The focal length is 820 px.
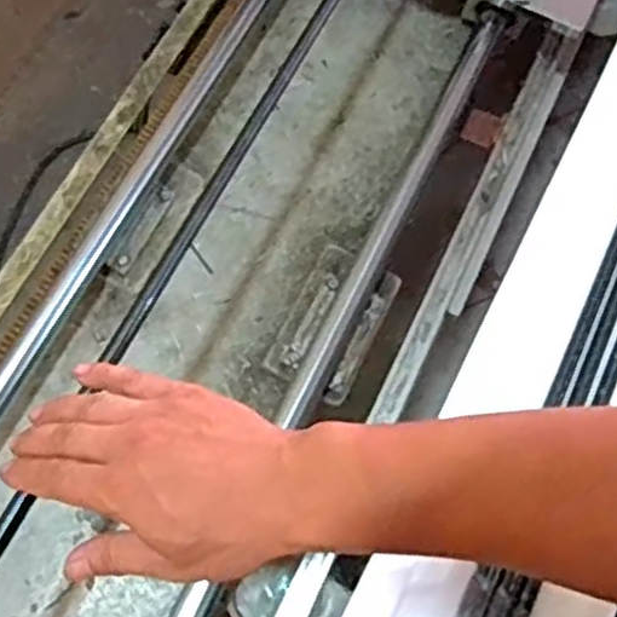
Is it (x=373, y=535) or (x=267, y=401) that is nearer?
(x=373, y=535)

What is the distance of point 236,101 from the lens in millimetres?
855

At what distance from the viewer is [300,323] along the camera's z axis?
0.770 m

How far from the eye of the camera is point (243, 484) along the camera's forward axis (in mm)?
416

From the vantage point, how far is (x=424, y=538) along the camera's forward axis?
399 millimetres

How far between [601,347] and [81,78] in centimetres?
129.6

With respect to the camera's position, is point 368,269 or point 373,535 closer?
point 373,535

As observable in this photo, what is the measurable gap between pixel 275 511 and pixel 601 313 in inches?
16.18

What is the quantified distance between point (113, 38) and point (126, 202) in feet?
3.399

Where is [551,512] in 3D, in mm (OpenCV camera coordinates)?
(101, 84, 368)

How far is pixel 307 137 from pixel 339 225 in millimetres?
101

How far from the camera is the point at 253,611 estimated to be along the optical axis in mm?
758

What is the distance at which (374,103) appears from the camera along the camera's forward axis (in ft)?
2.823

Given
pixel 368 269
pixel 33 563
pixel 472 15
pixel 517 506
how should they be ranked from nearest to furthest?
pixel 517 506
pixel 33 563
pixel 368 269
pixel 472 15

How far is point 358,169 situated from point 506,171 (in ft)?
0.519

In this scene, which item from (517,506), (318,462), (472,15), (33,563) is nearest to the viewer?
(517,506)

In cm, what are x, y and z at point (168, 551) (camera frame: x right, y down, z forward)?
(-7.1, 12.2, 42.5)

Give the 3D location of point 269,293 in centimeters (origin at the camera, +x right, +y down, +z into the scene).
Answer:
(-3.9, -1.5, 78.9)

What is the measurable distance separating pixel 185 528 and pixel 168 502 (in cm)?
1.5

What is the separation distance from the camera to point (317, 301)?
77.4 centimetres

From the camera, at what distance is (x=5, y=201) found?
1.544 m

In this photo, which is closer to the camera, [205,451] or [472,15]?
[205,451]

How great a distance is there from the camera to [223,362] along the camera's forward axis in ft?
2.516
